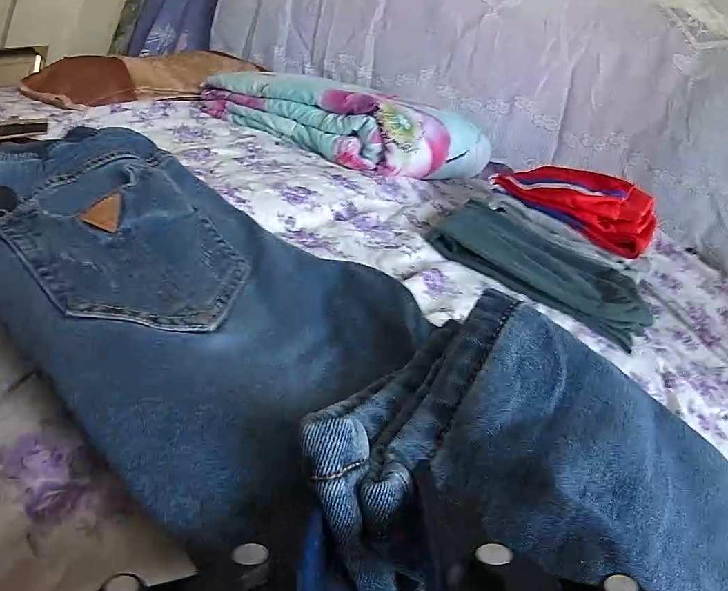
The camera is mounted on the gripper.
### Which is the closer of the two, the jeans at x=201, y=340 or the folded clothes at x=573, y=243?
The jeans

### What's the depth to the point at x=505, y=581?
5.9 cm

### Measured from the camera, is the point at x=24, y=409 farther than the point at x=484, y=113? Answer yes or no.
No

